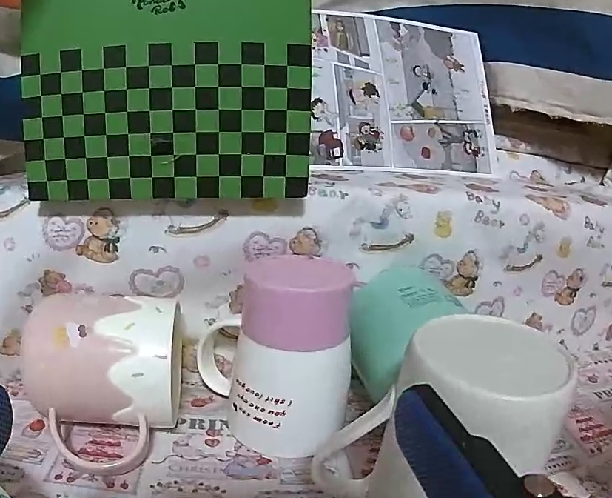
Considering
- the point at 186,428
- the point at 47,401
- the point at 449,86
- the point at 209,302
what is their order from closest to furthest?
the point at 47,401 < the point at 186,428 < the point at 209,302 < the point at 449,86

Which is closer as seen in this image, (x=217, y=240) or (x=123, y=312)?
(x=123, y=312)

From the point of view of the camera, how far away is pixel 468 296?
0.35 metres

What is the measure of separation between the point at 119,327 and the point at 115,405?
46 mm

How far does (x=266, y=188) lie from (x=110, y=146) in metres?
0.10

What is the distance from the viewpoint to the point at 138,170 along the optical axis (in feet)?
0.82

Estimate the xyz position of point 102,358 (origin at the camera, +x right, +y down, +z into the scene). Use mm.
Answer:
(-109, 60, 225)

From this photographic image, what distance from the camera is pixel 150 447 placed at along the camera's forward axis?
247mm

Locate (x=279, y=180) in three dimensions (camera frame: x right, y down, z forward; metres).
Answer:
(-0.015, -0.041, 0.272)

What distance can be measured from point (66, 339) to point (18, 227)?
93 mm

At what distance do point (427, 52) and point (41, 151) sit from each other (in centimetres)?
36.7

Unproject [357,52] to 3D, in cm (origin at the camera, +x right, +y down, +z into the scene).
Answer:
(5.6, -18.2, 40.0)

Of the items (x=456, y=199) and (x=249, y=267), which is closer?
(x=249, y=267)

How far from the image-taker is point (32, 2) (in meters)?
0.20

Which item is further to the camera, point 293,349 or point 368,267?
point 368,267

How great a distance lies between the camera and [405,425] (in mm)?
108

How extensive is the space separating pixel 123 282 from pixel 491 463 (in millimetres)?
258

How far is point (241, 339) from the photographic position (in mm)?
258

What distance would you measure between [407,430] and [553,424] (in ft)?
0.26

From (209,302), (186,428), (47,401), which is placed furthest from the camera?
(209,302)

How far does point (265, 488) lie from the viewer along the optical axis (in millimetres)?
228

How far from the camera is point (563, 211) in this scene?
0.35m

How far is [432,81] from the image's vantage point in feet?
1.38
